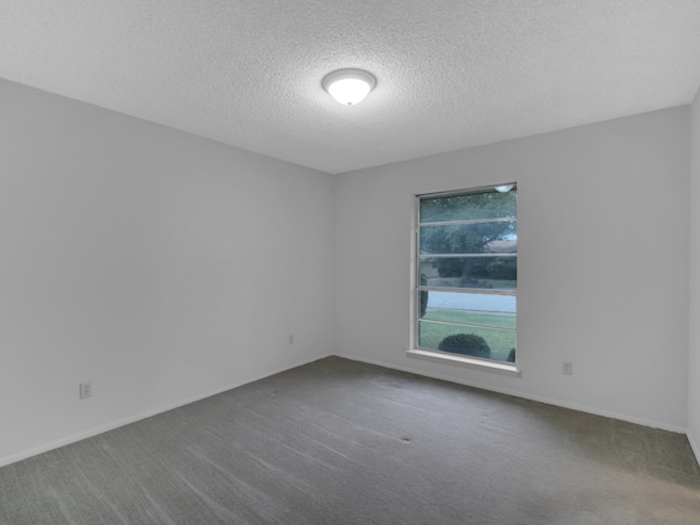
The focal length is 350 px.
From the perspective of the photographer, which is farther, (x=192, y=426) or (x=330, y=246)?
(x=330, y=246)

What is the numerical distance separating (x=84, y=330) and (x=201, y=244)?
1.20m

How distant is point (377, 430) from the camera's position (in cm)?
279

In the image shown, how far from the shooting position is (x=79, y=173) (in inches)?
101

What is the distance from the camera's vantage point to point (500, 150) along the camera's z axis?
363 cm

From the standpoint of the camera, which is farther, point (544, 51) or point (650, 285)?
point (650, 285)

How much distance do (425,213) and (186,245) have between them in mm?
2763

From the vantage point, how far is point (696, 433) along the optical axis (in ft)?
8.20

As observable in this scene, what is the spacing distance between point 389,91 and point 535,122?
1.48 meters

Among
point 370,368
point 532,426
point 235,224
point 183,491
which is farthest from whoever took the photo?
point 370,368

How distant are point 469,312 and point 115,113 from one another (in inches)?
155

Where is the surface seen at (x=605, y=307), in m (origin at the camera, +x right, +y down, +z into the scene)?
(2.20, 0.39, 3.10)

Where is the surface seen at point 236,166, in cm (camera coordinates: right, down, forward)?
(-123, -103, 372)

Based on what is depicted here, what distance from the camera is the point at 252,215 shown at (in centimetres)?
390

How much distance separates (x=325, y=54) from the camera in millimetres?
2023

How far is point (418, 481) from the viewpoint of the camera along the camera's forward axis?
216cm

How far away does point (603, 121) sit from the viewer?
10.1 feet

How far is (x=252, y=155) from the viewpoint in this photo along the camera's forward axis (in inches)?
153

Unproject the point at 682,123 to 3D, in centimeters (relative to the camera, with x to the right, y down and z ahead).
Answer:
(257, -108, 280)

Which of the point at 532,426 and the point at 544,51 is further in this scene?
the point at 532,426

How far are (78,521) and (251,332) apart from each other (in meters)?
2.22

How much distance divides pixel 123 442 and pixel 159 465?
0.50m

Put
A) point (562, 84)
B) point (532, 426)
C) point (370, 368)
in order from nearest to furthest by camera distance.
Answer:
1. point (562, 84)
2. point (532, 426)
3. point (370, 368)
